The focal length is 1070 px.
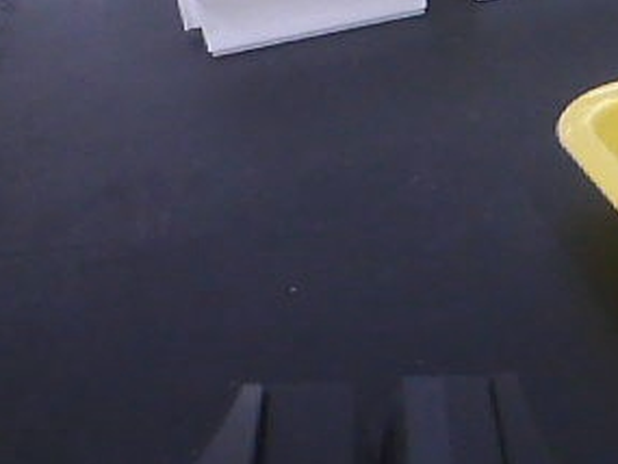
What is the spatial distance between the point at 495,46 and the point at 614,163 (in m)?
0.189

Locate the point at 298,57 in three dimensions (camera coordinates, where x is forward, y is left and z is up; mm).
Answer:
(603, 6, 99)

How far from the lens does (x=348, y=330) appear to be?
391mm

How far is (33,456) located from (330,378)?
0.335ft

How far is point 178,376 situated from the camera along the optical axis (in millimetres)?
388

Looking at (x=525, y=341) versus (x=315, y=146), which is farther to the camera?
(x=315, y=146)

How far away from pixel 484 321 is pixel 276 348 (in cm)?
7.6

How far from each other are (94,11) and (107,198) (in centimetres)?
25.9

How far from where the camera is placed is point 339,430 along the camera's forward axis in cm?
10.3

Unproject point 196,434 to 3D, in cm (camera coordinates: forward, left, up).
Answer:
(36.1, 3.7, -6.7)

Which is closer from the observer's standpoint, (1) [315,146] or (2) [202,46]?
(1) [315,146]

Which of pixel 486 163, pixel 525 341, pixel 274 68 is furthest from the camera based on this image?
pixel 274 68

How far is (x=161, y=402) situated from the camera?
0.379m

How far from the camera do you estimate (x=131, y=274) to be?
1.474 ft

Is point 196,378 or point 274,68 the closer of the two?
point 196,378

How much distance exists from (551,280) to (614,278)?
0.074ft

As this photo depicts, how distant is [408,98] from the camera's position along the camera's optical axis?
1.762ft

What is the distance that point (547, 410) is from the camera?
337 mm

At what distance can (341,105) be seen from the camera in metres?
0.543

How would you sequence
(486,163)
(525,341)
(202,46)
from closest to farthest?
(525,341), (486,163), (202,46)

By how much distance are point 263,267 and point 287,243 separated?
0.056 ft

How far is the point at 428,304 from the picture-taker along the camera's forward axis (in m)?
0.393

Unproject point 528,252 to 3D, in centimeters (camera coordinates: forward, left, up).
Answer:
(40.8, -8.5, -0.8)
